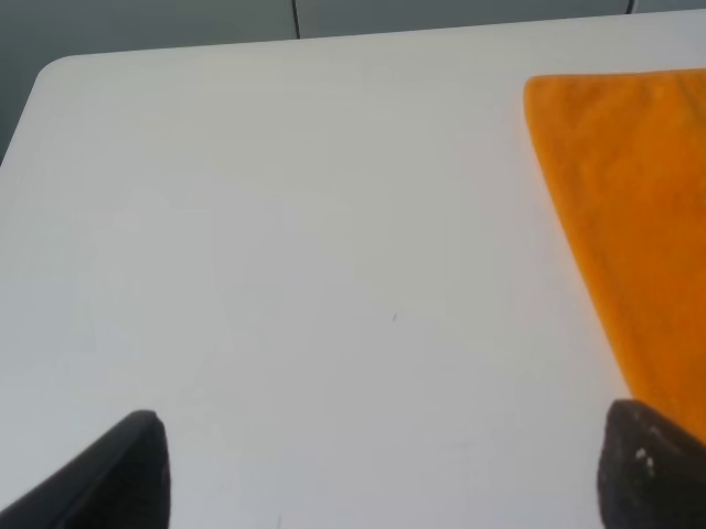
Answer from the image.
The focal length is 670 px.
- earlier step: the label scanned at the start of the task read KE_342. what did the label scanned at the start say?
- the label said KE_342.
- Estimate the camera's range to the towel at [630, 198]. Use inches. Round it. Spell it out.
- twenty inches
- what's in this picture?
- a mostly bare white tabletop with an orange cloth on the right side and two dark gripper fingertips at the bottom corners.
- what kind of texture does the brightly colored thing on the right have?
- soft and slightly fuzzy
